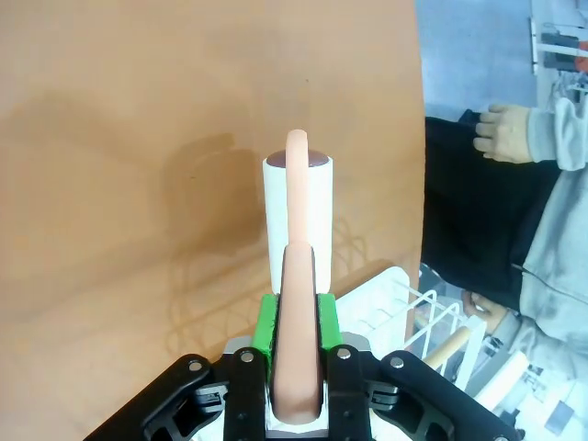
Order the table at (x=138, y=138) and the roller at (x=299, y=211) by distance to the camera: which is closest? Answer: It's the roller.
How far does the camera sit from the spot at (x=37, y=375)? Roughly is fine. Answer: I'd estimate 20cm.
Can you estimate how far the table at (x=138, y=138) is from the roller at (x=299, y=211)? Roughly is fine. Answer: They're about 12cm apart.
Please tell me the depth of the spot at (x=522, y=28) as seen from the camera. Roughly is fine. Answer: Estimated at 182cm.
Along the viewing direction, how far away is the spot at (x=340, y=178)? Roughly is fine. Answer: Somewhere near 30cm.
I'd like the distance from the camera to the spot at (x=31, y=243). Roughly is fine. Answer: About 18cm from the camera.
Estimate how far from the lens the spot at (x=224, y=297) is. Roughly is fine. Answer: Depth: 28cm.
